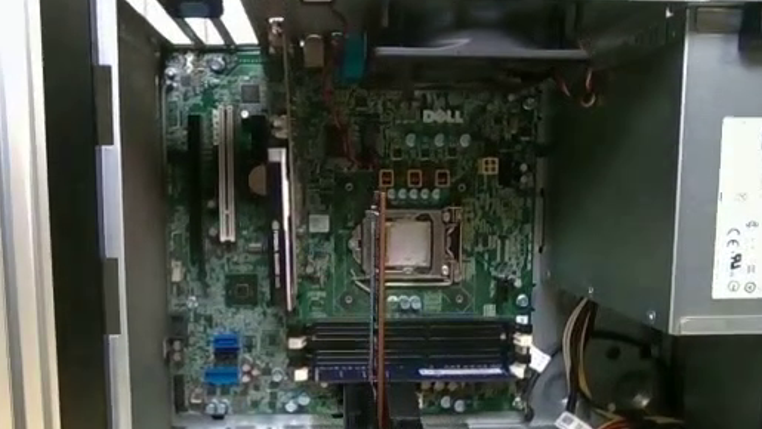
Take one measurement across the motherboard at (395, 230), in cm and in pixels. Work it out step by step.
True span ≈ 24.4 cm
Edge pixels: (169, 233), (533, 229)
Span in the image = √((533 - 169)² + (233 - 229)²) = 364 px
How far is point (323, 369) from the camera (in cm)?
38.5
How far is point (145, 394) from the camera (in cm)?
34.5
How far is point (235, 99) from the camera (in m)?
0.379
